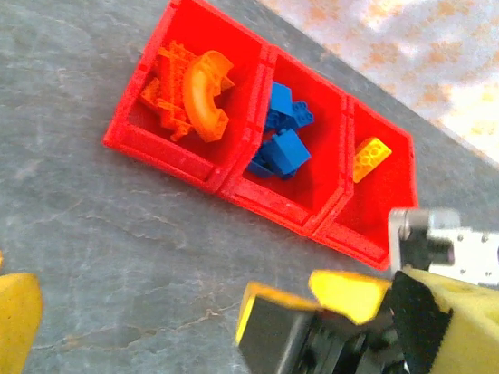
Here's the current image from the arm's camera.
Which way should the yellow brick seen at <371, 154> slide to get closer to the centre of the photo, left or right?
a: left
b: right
a
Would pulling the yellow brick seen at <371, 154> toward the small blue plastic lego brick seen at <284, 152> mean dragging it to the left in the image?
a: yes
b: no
a
